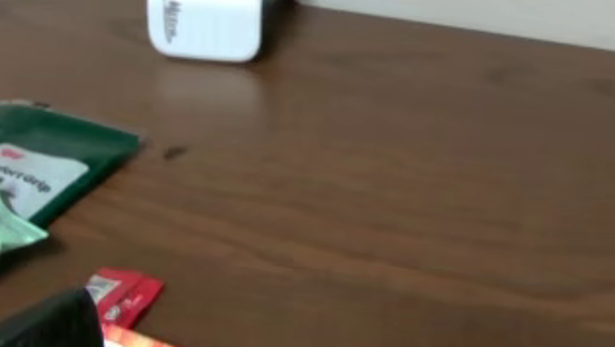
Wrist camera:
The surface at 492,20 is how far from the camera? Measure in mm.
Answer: 573 mm
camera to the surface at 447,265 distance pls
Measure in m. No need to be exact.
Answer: 0.34 m
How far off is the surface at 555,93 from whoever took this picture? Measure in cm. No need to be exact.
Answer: 49 cm
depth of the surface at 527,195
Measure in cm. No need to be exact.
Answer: 38 cm
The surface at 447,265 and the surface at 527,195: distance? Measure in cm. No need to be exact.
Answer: 9 cm
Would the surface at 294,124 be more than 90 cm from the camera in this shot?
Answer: no
